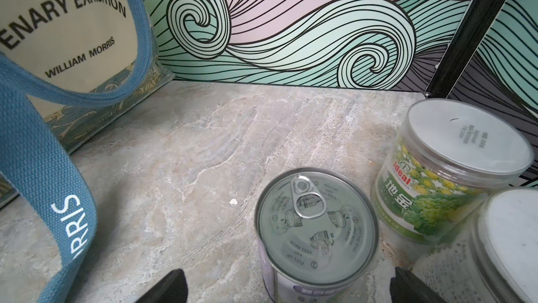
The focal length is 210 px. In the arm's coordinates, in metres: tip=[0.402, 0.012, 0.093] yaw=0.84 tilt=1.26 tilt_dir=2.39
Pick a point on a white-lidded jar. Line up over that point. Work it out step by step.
White-lidded jar: at (529, 253)
Going straight down, the gripper lands at: (286, 294)
Gap right in the image ≈ 0.118 m
Gap up in the image ≈ 0.012 m
Image right, in the arm's axes = (cos(yaw), sin(yaw)) = (cos(0.84), sin(0.84)) = (0.667, 0.745)
Image up, in the arm's axes = (-sin(yaw), cos(yaw)) = (-0.745, 0.667)
Move = gap right × image right + gap up × image up = 0.118 × (0.667, 0.745) + 0.012 × (-0.745, 0.667) = (0.070, 0.096) m
New position = tip + move = (0.402, 0.012) + (0.070, 0.096) = (0.472, 0.108) m
Distance to move = √(0.070² + 0.096²) = 0.119 m
Lined up before moving (within 0.02 m)? 0.119 ≥ 0.02, so no
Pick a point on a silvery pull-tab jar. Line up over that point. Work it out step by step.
Silvery pull-tab jar: at (316, 227)
Going straight down, the gripper lands at: (286, 294)
Gap right in the image ≈ 0.017 m
Gap up in the image ≈ 0.031 m
Image right, in the arm's axes = (cos(yaw), sin(yaw)) = (cos(0.84), sin(0.84)) = (0.667, 0.745)
Image up, in the arm's axes = (-sin(yaw), cos(yaw)) = (-0.745, 0.667)
Move = gap right × image right + gap up × image up = 0.017 × (0.667, 0.745) + 0.031 × (-0.745, 0.667) = (-0.012, 0.033) m
New position = tip + move = (0.402, 0.012) + (-0.012, 0.033) = (0.390, 0.045) m
Distance to move = √((-0.012)² + 0.033²) = 0.035 m
Lined up before moving (within 0.02 m)? 0.035 ≥ 0.02, so no
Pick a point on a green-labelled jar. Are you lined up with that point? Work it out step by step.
Green-labelled jar: at (449, 163)
Going straight down, the gripper lands at: (286, 294)
Gap right in the image ≈ 0.113 m
Gap up in the image ≈ 0.073 m
Image right, in the arm's axes = (cos(yaw), sin(yaw)) = (cos(0.84), sin(0.84)) = (0.667, 0.745)
Image up, in the arm's axes = (-sin(yaw), cos(yaw)) = (-0.745, 0.667)
Move = gap right × image right + gap up × image up = 0.113 × (0.667, 0.745) + 0.073 × (-0.745, 0.667) = (0.021, 0.133) m
New position = tip + move = (0.402, 0.012) + (0.021, 0.133) = (0.423, 0.145) m
Distance to move = √(0.021² + 0.133²) = 0.135 m
Lined up (within 0.02 m)? 0.135 ≥ 0.02, so no
